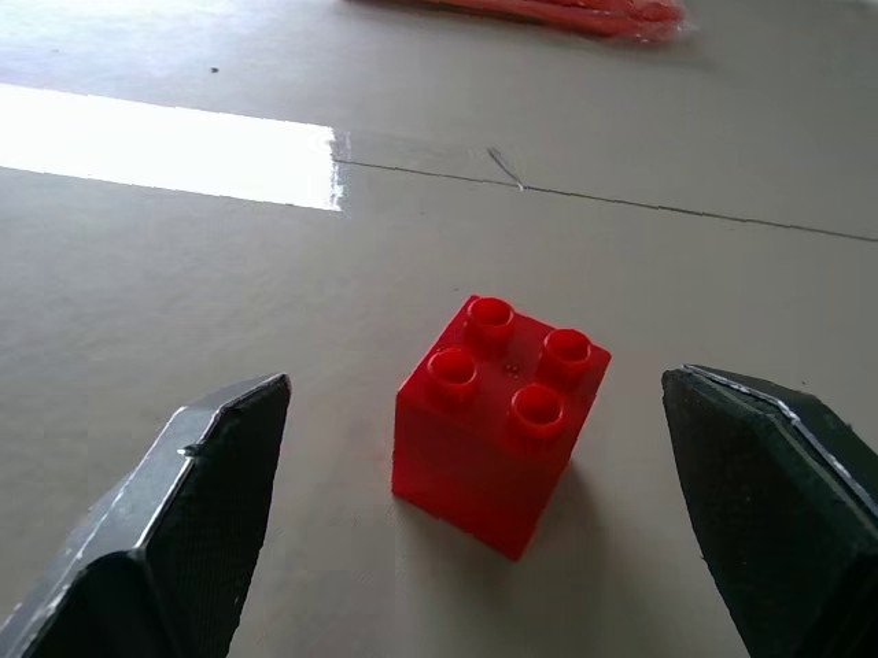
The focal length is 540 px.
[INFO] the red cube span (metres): 0.049
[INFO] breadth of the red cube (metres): 0.034
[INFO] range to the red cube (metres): 0.104
